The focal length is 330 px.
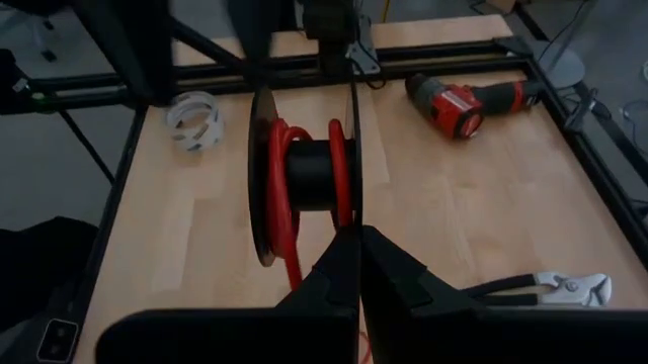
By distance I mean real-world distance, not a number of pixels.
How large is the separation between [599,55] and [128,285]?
2396mm

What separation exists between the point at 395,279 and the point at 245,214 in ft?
1.446

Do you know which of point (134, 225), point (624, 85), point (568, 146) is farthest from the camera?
point (624, 85)

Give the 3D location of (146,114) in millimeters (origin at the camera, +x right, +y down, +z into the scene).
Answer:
(-333, -128, 607)

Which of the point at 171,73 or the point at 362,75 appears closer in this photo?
the point at 171,73

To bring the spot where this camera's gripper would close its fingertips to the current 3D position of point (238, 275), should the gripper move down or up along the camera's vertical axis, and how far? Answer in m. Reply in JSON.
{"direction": "down", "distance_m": 0.104}

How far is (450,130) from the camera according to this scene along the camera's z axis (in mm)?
517

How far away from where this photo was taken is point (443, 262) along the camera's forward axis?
0.436 meters

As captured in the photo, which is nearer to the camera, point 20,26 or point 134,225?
point 134,225

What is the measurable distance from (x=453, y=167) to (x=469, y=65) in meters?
0.229

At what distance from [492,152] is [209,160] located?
0.461 metres

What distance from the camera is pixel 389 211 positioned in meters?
0.480

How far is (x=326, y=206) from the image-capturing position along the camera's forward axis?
0.125 m

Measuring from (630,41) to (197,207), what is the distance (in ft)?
8.175

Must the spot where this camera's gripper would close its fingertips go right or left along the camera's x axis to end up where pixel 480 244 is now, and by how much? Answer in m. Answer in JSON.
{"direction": "right", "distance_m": 0.199}

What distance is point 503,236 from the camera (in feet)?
1.480

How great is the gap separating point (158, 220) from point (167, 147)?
0.138 metres

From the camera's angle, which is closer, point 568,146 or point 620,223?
point 620,223

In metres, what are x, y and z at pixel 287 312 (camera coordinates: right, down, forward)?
(-0.004, 0.014, 0.035)

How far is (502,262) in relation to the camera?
43.2 cm

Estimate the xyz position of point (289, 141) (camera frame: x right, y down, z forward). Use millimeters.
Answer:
(-14, -16, 126)

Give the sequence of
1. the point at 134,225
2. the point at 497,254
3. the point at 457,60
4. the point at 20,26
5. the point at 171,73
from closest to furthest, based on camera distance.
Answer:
1. the point at 171,73
2. the point at 497,254
3. the point at 134,225
4. the point at 457,60
5. the point at 20,26

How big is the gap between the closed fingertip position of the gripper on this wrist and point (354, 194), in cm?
1.5

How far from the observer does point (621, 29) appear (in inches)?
75.60

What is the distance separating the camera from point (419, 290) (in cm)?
6.4

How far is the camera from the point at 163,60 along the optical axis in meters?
0.116

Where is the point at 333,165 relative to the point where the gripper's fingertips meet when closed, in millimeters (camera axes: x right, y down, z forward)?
(-8, -25, 8)
